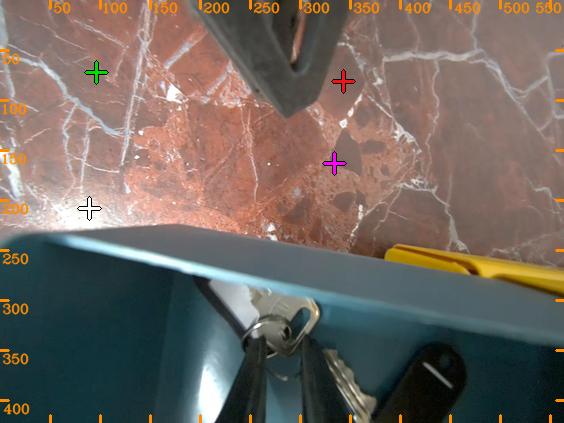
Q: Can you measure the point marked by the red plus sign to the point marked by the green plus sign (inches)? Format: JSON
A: {"estimate_in": 6.6}
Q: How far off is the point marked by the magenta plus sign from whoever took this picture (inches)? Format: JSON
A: {"estimate_in": 6.9}
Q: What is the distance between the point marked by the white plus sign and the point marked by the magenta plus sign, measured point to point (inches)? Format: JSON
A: {"estimate_in": 6.7}
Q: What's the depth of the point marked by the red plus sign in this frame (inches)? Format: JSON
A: {"estimate_in": 6.9}
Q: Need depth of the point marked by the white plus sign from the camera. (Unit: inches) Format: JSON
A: {"estimate_in": 6.2}
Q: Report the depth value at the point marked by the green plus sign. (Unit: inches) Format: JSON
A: {"estimate_in": 6.2}
